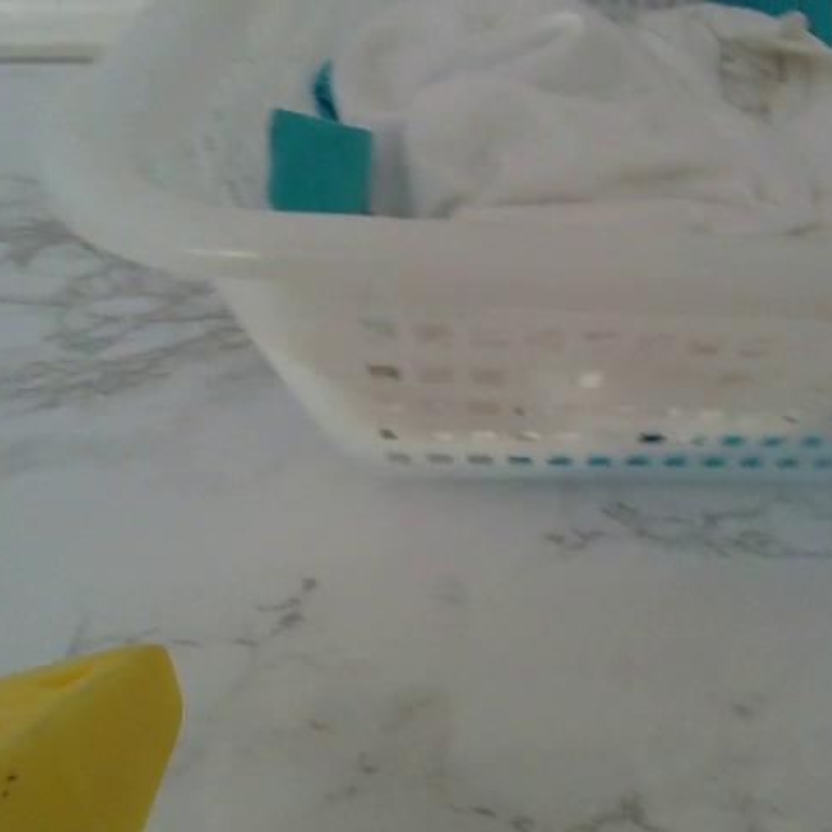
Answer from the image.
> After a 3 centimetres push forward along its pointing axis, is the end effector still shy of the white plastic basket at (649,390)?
yep
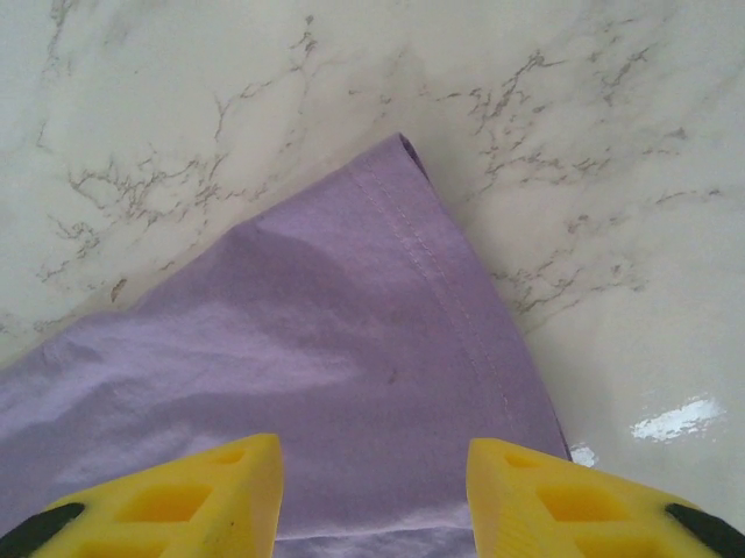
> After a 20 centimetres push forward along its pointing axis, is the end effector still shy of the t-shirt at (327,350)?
nope
